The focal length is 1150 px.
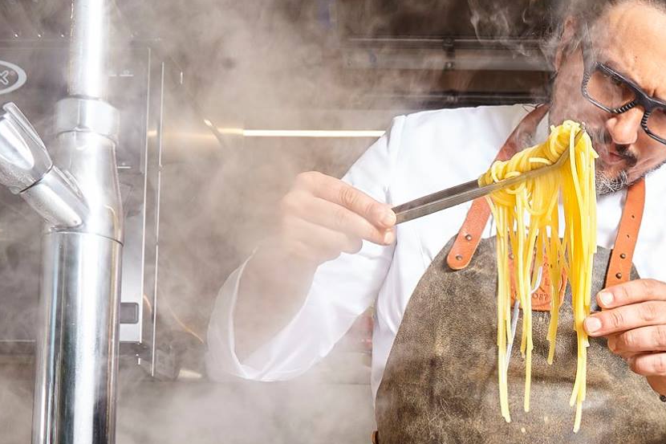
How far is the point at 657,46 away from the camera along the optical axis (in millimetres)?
1621

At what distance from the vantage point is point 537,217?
130cm

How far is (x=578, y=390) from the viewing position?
1.23 meters

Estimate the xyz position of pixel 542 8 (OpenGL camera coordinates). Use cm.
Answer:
(46, 46, -248)

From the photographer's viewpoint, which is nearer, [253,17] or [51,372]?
[51,372]

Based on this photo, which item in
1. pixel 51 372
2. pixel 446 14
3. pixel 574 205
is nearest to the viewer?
pixel 51 372

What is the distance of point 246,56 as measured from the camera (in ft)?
9.16

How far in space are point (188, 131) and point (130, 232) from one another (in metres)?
0.36

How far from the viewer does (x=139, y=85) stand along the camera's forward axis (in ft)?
8.20

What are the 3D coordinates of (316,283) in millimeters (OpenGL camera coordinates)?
(-23, -93, -1760)

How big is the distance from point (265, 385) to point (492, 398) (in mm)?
1674

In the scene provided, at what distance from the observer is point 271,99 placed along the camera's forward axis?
2.90 m

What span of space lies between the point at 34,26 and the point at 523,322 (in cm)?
142

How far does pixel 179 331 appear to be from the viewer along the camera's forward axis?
9.04 feet

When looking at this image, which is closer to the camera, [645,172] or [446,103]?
[645,172]

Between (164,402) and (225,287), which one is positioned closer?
(225,287)

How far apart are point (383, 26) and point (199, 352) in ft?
2.98

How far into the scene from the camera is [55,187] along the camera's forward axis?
0.77m

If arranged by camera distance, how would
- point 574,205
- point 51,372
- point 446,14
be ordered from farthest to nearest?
point 446,14, point 574,205, point 51,372

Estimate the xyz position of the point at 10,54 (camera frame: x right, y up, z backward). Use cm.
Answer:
(-67, 35, -255)

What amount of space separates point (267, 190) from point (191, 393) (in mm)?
559

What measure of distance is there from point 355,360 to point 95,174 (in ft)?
8.12

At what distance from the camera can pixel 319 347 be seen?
180cm
